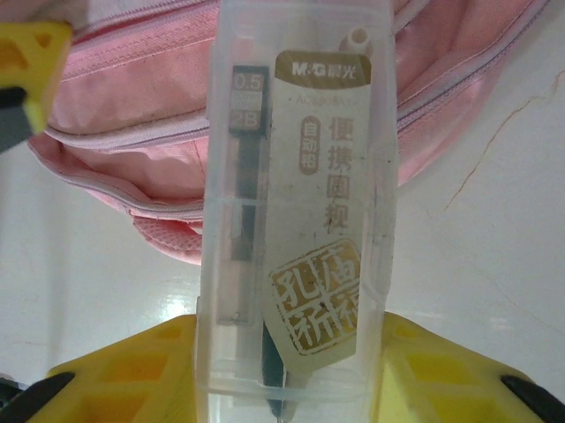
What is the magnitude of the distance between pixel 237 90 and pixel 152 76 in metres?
0.085

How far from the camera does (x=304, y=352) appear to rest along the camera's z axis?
0.073m

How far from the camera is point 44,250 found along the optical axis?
0.335 meters

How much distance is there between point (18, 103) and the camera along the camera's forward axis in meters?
0.105

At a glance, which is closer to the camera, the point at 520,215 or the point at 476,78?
the point at 476,78

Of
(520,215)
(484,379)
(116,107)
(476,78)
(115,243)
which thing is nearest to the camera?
(484,379)

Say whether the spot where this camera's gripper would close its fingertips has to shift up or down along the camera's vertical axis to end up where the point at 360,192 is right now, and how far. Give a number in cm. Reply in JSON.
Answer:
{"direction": "up", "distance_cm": 3.8}

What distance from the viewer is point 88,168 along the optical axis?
210mm

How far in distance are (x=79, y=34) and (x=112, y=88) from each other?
2.4cm

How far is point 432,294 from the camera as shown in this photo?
0.715 feet

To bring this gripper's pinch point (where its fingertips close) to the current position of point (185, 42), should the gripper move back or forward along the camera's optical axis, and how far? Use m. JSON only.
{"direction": "forward", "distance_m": 0.044}

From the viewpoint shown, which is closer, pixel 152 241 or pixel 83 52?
pixel 83 52

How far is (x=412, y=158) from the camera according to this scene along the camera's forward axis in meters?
0.155

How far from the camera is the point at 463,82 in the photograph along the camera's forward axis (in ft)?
0.424

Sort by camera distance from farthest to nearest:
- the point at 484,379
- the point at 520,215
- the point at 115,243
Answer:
1. the point at 115,243
2. the point at 520,215
3. the point at 484,379

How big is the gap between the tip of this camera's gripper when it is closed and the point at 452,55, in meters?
0.118

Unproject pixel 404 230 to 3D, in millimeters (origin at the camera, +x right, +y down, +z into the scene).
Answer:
(77, 12, 216)

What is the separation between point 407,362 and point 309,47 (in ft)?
0.234

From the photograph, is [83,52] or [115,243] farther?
[115,243]

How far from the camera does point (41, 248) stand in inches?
13.22

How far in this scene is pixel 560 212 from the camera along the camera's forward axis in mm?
187

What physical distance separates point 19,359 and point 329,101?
0.468 meters

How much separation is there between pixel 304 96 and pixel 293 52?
1.1 cm

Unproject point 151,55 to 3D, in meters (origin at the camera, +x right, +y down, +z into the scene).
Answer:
(-0.054, -0.066, 0.144)

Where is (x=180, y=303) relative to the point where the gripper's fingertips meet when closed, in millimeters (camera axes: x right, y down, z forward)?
(-85, 43, 195)

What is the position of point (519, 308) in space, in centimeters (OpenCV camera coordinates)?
(14.1, 5.7, 20.2)

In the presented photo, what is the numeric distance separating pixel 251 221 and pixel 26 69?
0.094 meters
